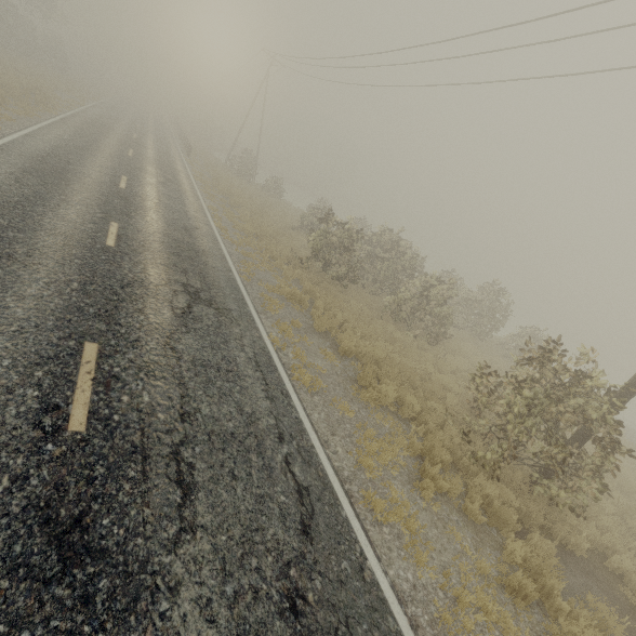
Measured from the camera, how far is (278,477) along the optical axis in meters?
5.10

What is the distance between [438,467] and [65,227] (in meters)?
9.97

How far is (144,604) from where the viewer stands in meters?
3.13

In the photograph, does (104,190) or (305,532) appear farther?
(104,190)

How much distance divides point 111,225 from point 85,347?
568 centimetres

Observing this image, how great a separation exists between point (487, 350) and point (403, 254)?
7.93 meters

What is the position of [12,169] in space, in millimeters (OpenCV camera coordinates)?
(-8752, -4277, 9722)

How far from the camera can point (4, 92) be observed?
58.7 ft

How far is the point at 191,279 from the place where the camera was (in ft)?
30.2

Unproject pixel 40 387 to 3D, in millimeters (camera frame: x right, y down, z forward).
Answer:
(-3504, 872, 4380)

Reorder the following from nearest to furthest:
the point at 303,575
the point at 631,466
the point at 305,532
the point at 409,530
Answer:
the point at 303,575
the point at 305,532
the point at 409,530
the point at 631,466

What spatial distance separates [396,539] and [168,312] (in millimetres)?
5908

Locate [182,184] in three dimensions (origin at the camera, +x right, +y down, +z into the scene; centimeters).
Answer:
(-748, -739, 1878)

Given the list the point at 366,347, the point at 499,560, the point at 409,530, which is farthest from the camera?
the point at 366,347

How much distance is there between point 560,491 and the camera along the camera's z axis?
7.63m

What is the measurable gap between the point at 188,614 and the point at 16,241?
7321mm

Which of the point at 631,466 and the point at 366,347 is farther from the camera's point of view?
the point at 631,466

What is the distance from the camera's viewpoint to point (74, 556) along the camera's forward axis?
316cm

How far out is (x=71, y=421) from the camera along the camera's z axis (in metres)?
4.20

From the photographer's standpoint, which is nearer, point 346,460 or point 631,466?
point 346,460

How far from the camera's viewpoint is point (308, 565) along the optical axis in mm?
4224

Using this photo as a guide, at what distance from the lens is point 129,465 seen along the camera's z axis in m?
4.10
